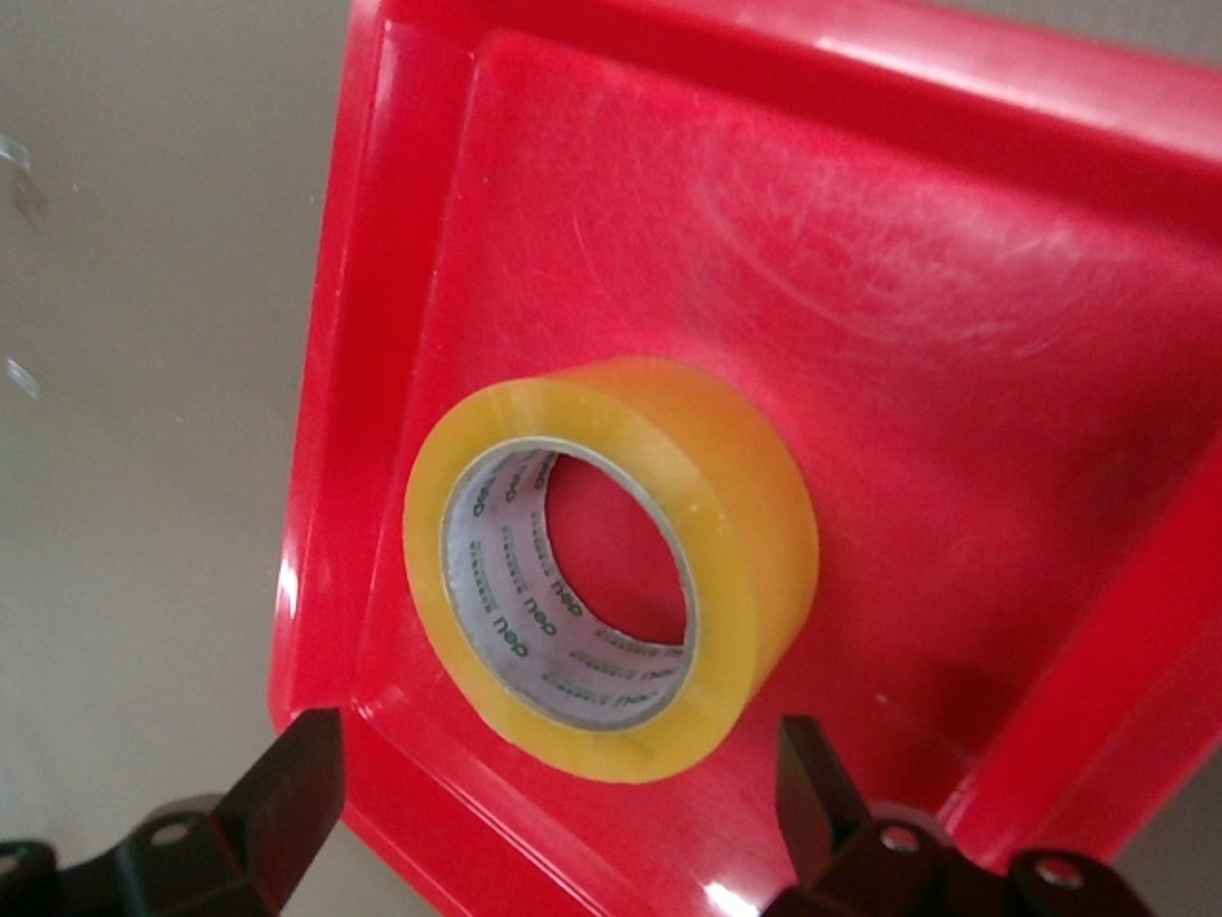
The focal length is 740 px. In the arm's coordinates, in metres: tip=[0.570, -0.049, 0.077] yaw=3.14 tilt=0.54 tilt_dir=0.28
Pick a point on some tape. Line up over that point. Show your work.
Tape: at (604, 705)
Where the gripper would land: (701, 598)
Offset right in the picture ≈ -0.013 m
Offset up in the picture ≈ -0.020 m
Picture right, in the arm's axes = (cos(yaw), sin(yaw)) = (cos(3.14), sin(3.14)) = (-1.000, 0.002)
Picture up, in the arm's axes = (-sin(yaw), cos(yaw)) = (-0.002, -1.000)
Move = offset right * picture right + offset up * picture up = -0.013 * (-1.000, 0.002) + (-0.020) * (-0.002, -1.000) = (0.013, 0.020) m
Goal = tip + move = (0.570, -0.049) + (0.013, 0.020) = (0.583, -0.029) m
Length of the move = sqrt(0.013^2 + 0.020^2) = 0.024 m
Lined up before moving (within 0.02 m)? 0.024 >= 0.02, so no
